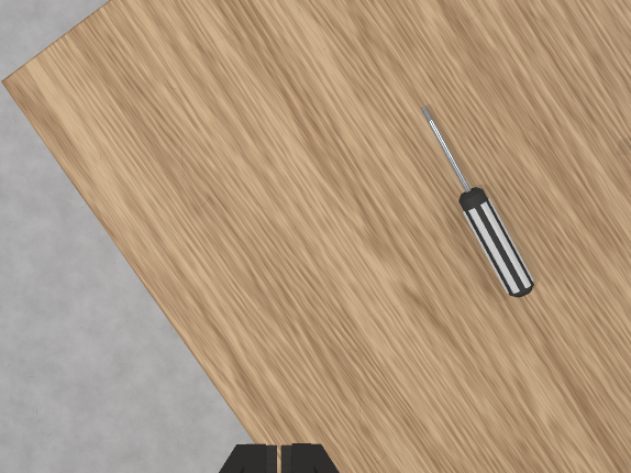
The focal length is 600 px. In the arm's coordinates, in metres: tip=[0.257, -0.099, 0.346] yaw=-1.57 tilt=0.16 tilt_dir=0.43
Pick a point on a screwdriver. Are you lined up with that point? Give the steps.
Screwdriver: pixel (488, 229)
Spot straight below the gripper: (308, 243)
Offset right in the picture ~ 0.114 m
Offset up in the picture ~ 0.012 m
Picture right, in the arm's axes = (cos(yaw), sin(yaw)) = (cos(-1.57), sin(-1.57)) = (0.001, -1.000)
Picture up, in the arm's axes = (-sin(yaw), cos(yaw)) = (1.000, 0.001)
Move = offset right * picture right + offset up * picture up = 0.114 * (0.001, -1.000) + 0.012 * (1.000, 0.001) = (0.012, -0.114) m
Goal = tip + move = (0.257, -0.099) + (0.012, -0.114) = (0.269, -0.213) m
Length of the move = sqrt(0.012**2 + (-0.114)**2) = 0.115 m
Lined up (within 0.02 m)? 0.115 >= 0.02, so no
